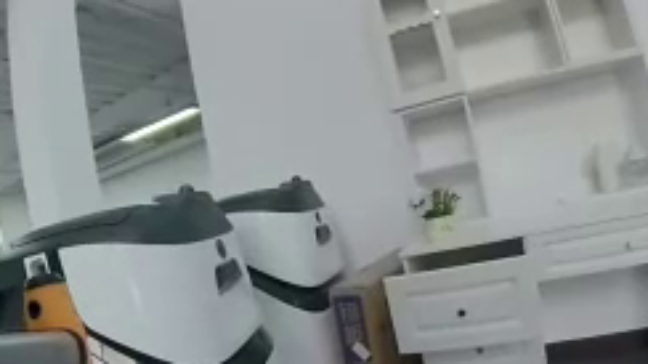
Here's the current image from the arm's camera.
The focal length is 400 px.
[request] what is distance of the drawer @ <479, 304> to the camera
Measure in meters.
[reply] 0.972 m.
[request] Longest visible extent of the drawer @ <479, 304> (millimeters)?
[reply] 370 mm.
